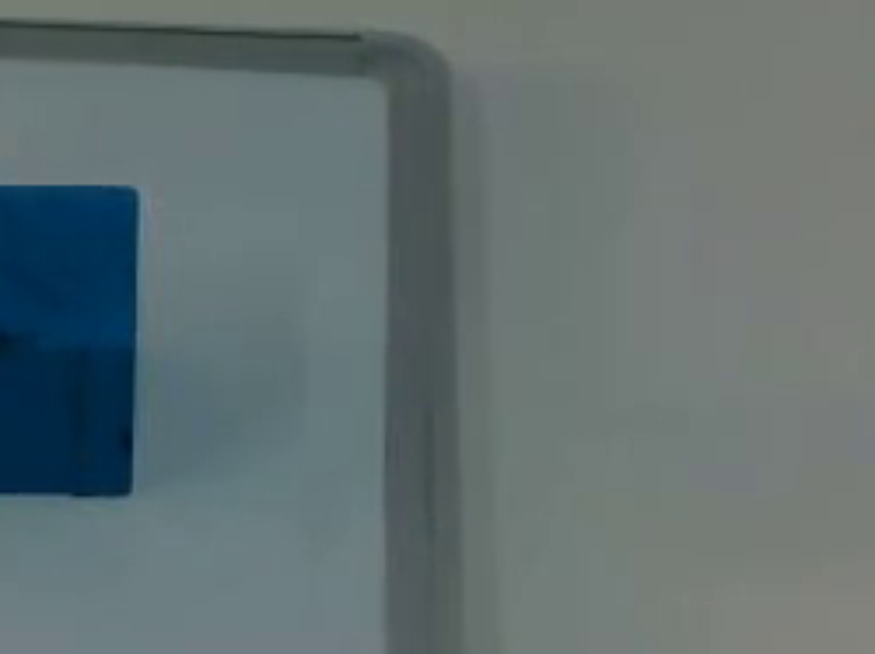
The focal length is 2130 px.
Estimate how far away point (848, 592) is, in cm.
45.9
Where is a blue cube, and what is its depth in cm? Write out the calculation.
Pixel: (29, 340)
Edge pixels: (22, 187), (22, 491)
Size in pixels = 491 - 187 = 304 px
Actual size ≈ 6.7 cm
Depth = focal length · actual size / size in pixels = 2130 · 6.7 / 304 = 46.9 cm
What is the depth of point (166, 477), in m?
0.480
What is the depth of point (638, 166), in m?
0.551
